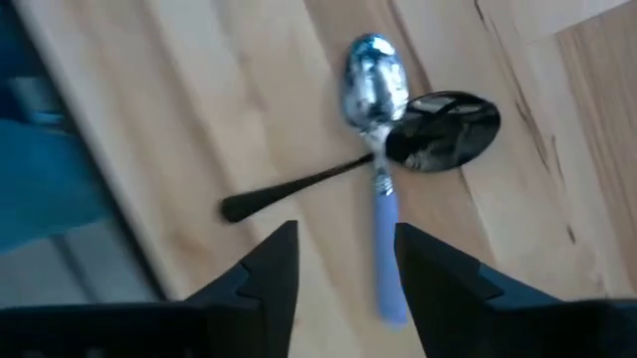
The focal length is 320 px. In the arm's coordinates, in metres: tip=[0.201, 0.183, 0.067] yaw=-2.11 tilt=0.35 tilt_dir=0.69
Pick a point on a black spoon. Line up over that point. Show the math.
Black spoon: pixel (443, 134)
Spot straight below the gripper: (388, 184)
Gap right in the picture ≈ 0.025 m
Gap up in the picture ≈ 0.028 m
Picture right, in the arm's axes = (cos(yaw), sin(yaw)) = (cos(-2.11), sin(-2.11)) = (-0.513, -0.858)
Picture up, in the arm's axes = (-sin(yaw), cos(yaw)) = (0.858, -0.513)
Move = gap right · picture right + gap up · picture up = 0.025 · (-0.513, -0.858) + 0.028 · (0.858, -0.513) = (0.011, -0.036) m
Goal = tip + move = (0.201, 0.183) + (0.011, -0.036) = (0.212, 0.147) m
Distance to move = √(0.011² + (-0.036)²) = 0.038 m
Lined up to begin with (within 0.02 m)? 0.038 ≥ 0.02, so no
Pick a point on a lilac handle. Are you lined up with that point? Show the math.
Lilac handle: pixel (390, 296)
Spot straight below the gripper: (388, 184)
Gap right in the picture ≈ 0.005 m
Gap up in the picture ≈ -0.068 m
Picture right, in the arm's axes = (cos(yaw), sin(yaw)) = (cos(-2.11), sin(-2.11)) = (-0.513, -0.858)
Picture up, in the arm's axes = (-sin(yaw), cos(yaw)) = (0.858, -0.513)
Move = gap right · picture right + gap up · picture up = 0.005 · (-0.513, -0.858) + (-0.068) · (0.858, -0.513) = (-0.061, 0.031) m
Goal = tip + move = (0.201, 0.183) + (-0.061, 0.031) = (0.140, 0.214) m
Distance to move = √((-0.061)² + 0.031²) = 0.068 m
Lined up (within 0.02 m)? 0.068 ≥ 0.02, so no
